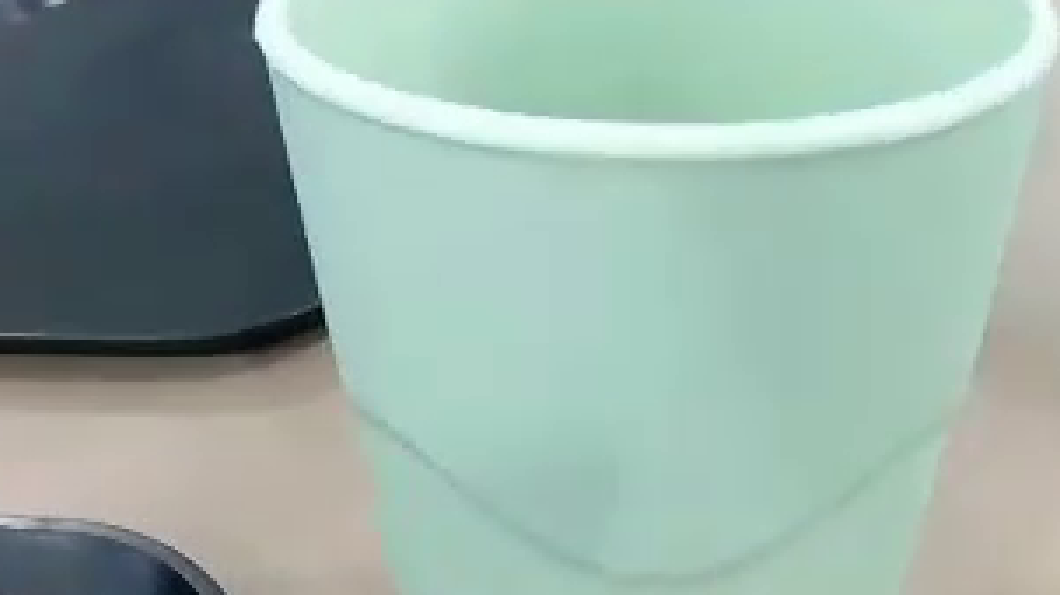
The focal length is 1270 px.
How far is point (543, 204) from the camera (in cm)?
10.4
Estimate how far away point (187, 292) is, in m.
0.366
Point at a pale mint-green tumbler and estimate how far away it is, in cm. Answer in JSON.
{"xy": [655, 152], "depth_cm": 9.9}
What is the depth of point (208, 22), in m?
0.564
